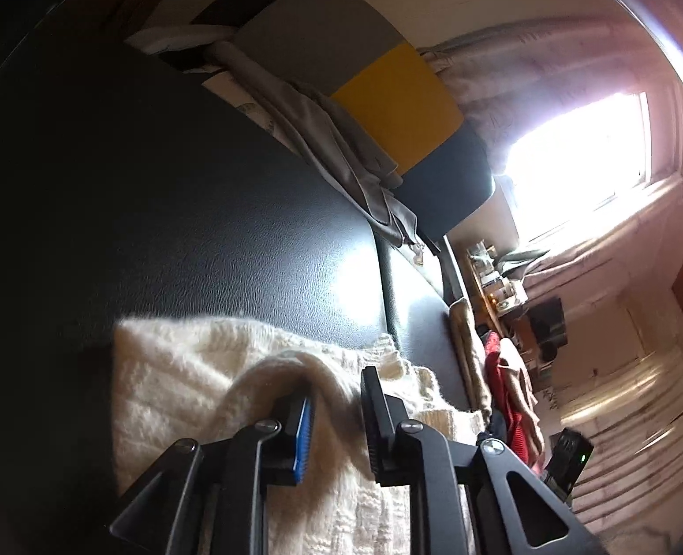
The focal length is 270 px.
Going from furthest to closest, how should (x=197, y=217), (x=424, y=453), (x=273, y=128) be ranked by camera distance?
(x=273, y=128) → (x=197, y=217) → (x=424, y=453)

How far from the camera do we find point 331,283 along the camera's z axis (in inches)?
11.05

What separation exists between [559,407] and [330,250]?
329.5 centimetres

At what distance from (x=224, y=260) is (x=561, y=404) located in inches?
134.34

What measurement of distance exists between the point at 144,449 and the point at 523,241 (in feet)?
6.677

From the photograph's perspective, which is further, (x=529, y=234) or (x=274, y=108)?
(x=529, y=234)

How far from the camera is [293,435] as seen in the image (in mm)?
72

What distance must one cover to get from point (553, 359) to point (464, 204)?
2.256 metres

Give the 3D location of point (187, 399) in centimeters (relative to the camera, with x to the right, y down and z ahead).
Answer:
(-7.7, 5.9, 11.0)

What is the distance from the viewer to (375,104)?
2.442 ft

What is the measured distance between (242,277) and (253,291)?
0.014 m

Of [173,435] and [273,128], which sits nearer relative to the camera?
[173,435]

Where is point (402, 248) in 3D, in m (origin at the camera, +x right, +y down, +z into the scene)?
(0.183, -0.087, 0.802)

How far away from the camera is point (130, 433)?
0.260 ft

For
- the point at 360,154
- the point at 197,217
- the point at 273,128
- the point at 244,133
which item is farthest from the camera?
the point at 360,154

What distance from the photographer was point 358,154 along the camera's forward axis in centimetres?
75.4

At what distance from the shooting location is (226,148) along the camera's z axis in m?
0.249

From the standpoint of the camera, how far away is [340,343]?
0.809ft

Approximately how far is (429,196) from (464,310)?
57.6 centimetres

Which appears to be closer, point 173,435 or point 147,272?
point 173,435

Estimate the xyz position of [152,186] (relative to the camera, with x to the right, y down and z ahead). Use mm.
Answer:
(-144, -74, 166)

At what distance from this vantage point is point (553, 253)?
140.8 cm

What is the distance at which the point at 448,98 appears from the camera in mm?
767
